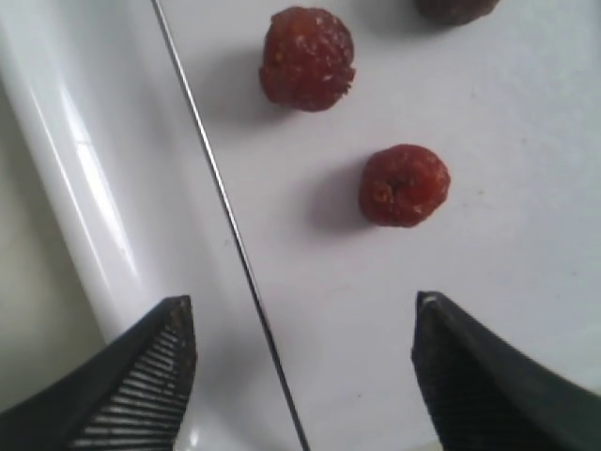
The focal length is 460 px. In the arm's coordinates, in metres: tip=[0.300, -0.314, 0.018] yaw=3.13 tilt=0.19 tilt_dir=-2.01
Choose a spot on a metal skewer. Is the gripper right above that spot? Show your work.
Metal skewer: pixel (178, 66)
Where the gripper would land: (295, 285)
Gap right in the image ≈ -0.035 m
Gap up in the image ≈ 0.069 m
Image right, in the arm's axes = (cos(yaw), sin(yaw)) = (cos(3.13), sin(3.13)) = (-1.000, 0.012)
Image up, in the arm's axes = (-sin(yaw), cos(yaw)) = (-0.012, -1.000)
Move = gap right × image right + gap up × image up = -0.035 × (-1.000, 0.012) + 0.069 × (-0.012, -1.000) = (0.034, -0.069) m
Target = tip + move = (0.300, -0.314) + (0.034, -0.069) = (0.334, -0.383) m
Length of the move = √(0.034² + (-0.069)²) = 0.077 m
Lined up (within 0.02 m)? 0.077 ≥ 0.02, so no
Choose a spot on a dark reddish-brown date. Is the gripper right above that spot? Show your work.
Dark reddish-brown date: pixel (406, 180)
Where the gripper would land: (295, 285)
Gap right in the image ≈ 0.030 m
Gap up in the image ≈ 0.036 m
Image right, in the arm's axes = (cos(yaw), sin(yaw)) = (cos(3.13), sin(3.13)) = (-1.000, 0.012)
Image up, in the arm's axes = (-sin(yaw), cos(yaw)) = (-0.012, -1.000)
Move = gap right × image right + gap up × image up = 0.030 × (-1.000, 0.012) + 0.036 × (-0.012, -1.000) = (-0.030, -0.036) m
Target = tip + move = (0.300, -0.314) + (-0.030, -0.036) = (0.270, -0.350) m
Length of the move = √((-0.030)² + (-0.036)²) = 0.047 m
Lined up (within 0.02 m)? 0.047 ≥ 0.02, so no
